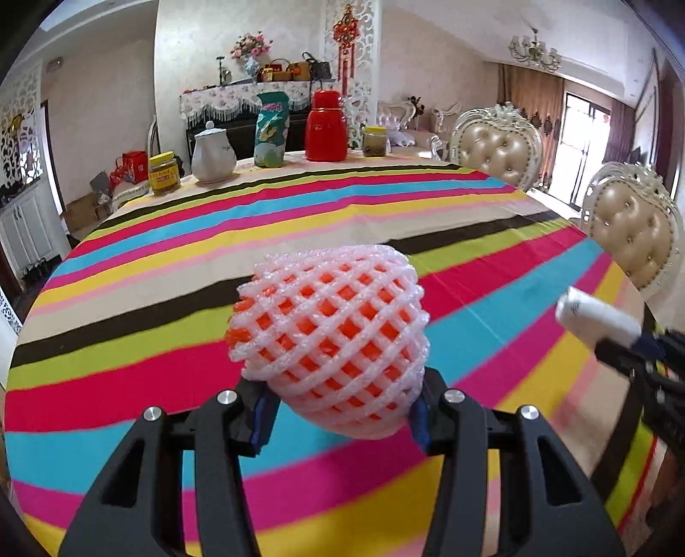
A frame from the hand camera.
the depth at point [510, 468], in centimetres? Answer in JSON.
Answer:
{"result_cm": 5.2}
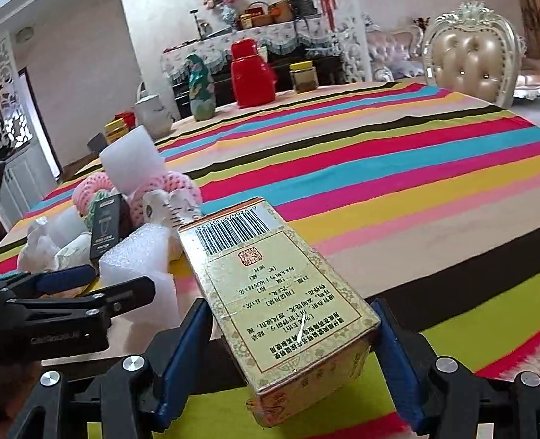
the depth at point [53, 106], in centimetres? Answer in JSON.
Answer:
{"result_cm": 320.9}
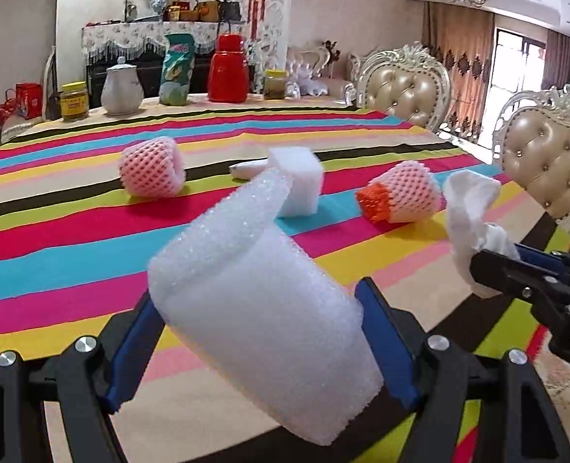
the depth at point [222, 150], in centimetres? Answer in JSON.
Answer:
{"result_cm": 52.7}
